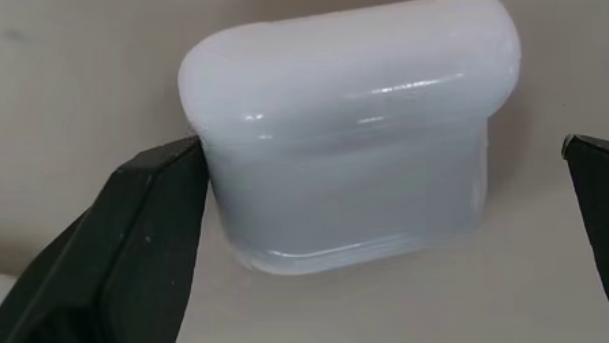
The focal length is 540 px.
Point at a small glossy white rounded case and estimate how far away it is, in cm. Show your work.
Position in the image: (340, 123)
Edge pixels: (208, 159), (487, 117)
Size in the image = √((487 − 208)² + (159 − 117)²) = 282 px
Physical size ≈ 4.5 cm
Depth = focal length × physical size / size in the image = 540 × 4.5 / 282 = 8.6 cm
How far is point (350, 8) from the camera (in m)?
0.088
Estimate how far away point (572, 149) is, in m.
0.098
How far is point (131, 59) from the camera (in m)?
0.085
